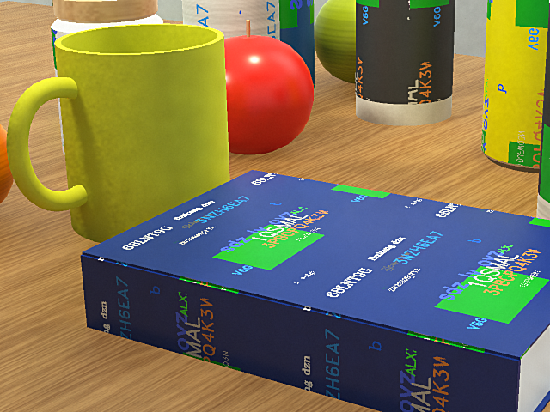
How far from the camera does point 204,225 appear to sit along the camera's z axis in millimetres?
450

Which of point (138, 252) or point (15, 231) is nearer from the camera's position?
point (138, 252)

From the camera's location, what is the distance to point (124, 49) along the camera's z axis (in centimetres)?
56.4

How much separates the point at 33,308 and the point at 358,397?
15.8 centimetres

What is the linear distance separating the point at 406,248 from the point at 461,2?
3.230 metres

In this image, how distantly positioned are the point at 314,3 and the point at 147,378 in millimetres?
3180

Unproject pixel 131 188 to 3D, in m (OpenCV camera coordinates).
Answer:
(-0.069, -0.008, 0.509)

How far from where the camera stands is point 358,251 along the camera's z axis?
0.417 metres

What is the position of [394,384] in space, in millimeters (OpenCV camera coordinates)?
(40, 61, 359)

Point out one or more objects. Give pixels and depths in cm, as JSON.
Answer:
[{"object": "mug", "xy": [129, 124], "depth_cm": 49.8}]

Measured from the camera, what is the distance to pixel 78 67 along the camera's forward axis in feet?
1.632

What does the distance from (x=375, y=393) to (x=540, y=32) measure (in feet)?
0.959

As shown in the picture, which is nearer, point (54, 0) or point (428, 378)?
point (428, 378)

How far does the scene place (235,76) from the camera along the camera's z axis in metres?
0.620

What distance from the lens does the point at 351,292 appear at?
1.250 ft

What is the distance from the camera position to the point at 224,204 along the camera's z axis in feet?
1.557

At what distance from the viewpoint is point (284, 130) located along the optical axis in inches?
24.98

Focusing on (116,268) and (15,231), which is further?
(15,231)
